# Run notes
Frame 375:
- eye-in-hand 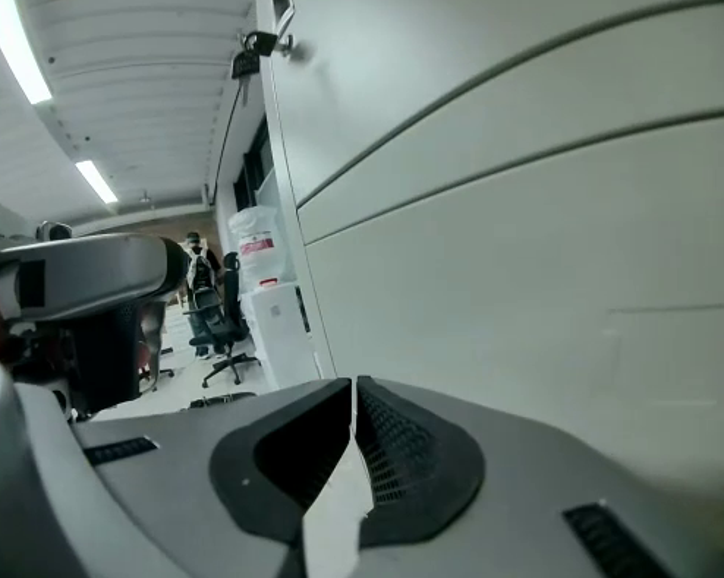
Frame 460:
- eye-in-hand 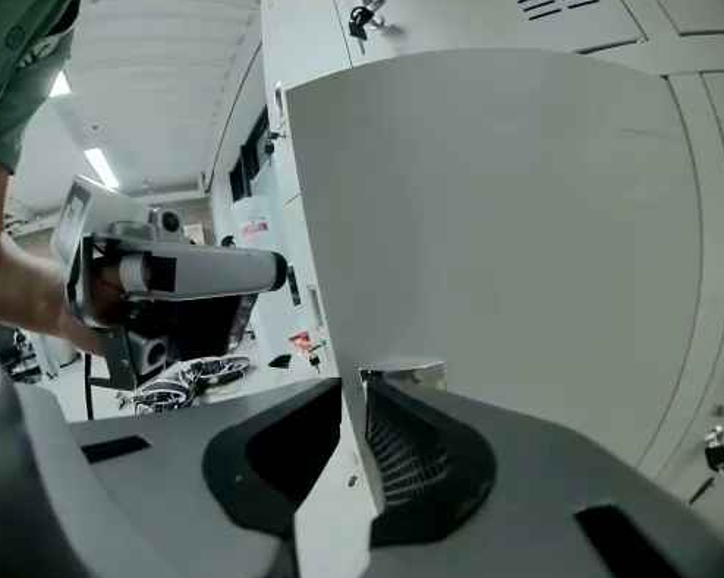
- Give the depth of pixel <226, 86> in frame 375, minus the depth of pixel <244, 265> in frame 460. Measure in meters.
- 1.29 metres
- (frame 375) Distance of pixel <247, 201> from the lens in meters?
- 3.01 metres
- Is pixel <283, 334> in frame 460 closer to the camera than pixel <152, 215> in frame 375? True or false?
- True
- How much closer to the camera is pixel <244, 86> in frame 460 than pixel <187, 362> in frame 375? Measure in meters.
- 1.04 metres
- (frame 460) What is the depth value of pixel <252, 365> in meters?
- 1.75 metres
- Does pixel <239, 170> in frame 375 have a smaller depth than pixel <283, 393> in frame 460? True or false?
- False
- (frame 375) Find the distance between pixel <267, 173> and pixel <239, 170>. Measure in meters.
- 0.90 metres
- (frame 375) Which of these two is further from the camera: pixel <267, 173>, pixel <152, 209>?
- Pixel <152, 209>
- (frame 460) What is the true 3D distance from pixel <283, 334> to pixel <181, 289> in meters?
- 1.56 metres
